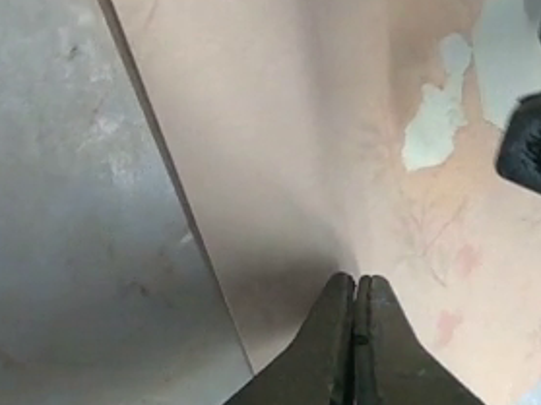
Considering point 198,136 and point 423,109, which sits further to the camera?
point 423,109

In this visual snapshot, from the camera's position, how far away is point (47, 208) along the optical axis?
120 millimetres

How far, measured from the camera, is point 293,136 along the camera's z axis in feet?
0.457

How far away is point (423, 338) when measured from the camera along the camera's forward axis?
0.169 metres

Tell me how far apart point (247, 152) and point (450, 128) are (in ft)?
0.147

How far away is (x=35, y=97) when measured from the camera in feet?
0.377

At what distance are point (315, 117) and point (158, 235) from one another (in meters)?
0.033

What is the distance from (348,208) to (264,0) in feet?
0.133

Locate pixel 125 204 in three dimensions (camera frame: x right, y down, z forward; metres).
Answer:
(-0.021, 0.000, 0.126)

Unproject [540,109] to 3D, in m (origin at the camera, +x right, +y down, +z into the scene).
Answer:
(0.037, -0.013, 0.113)

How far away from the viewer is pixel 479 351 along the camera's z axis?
0.180 meters

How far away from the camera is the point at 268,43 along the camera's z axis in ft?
0.434

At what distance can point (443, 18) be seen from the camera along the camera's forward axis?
0.148 m

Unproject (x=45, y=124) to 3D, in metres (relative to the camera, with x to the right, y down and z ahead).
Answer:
(-0.030, -0.011, 0.117)

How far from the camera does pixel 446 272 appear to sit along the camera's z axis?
168mm

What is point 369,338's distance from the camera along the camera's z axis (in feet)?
0.385

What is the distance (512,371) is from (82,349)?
0.105m
